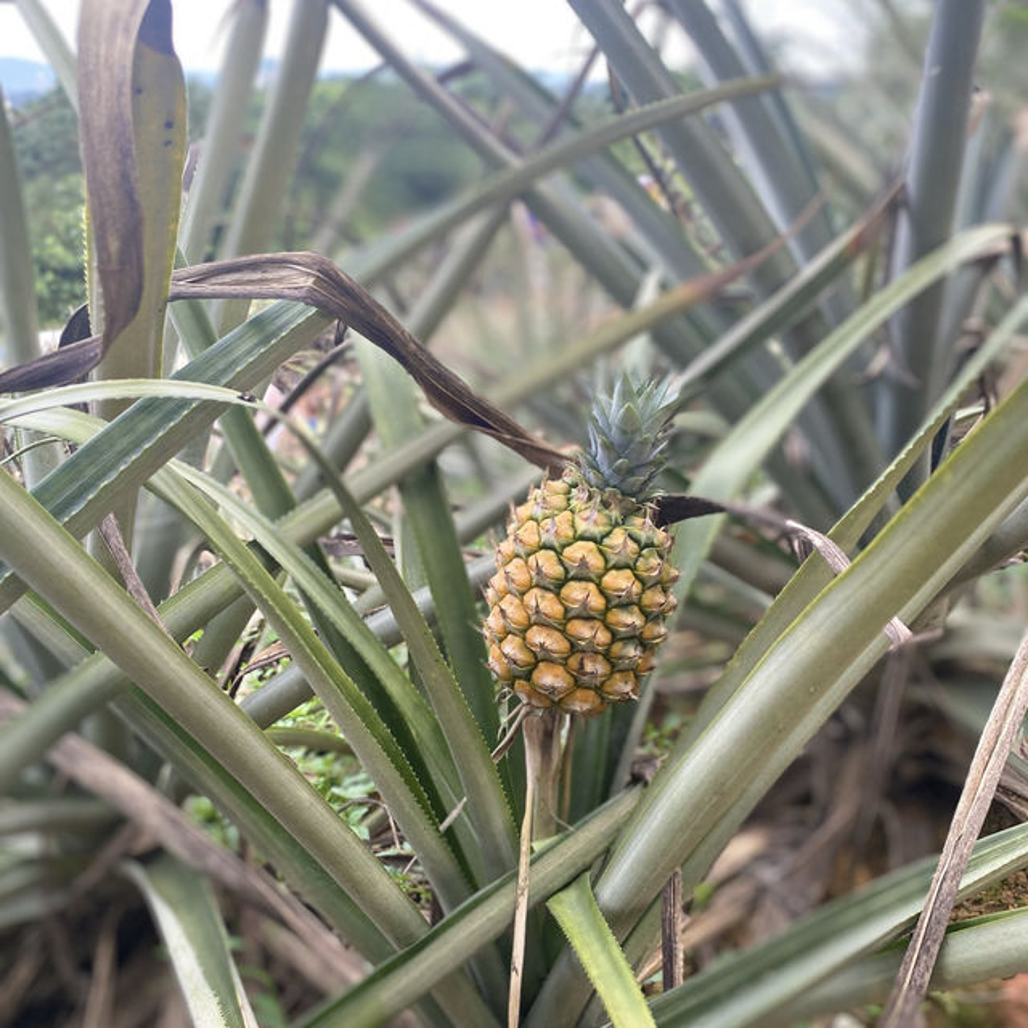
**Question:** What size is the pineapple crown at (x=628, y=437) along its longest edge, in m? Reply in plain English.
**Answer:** A ruler laid along the pineapple crown at (x=628, y=437) would read about 0.062 m.

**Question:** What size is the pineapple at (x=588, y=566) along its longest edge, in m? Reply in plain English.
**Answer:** A ruler laid along the pineapple at (x=588, y=566) would read about 0.176 m.

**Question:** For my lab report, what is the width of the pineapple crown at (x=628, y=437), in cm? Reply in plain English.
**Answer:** The pineapple crown at (x=628, y=437) is approximately 4.4 cm in width.

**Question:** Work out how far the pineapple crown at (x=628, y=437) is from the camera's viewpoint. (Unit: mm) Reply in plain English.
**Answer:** In camera coordinates, the pineapple crown at (x=628, y=437) has a depth of 781 mm.

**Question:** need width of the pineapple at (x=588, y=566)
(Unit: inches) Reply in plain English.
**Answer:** To fit around the pineapple at (x=588, y=566), the fingers should spread 3.7 in.

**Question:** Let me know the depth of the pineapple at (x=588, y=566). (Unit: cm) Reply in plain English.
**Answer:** Measured from the camera, the pineapple at (x=588, y=566) is 74.8 cm away.

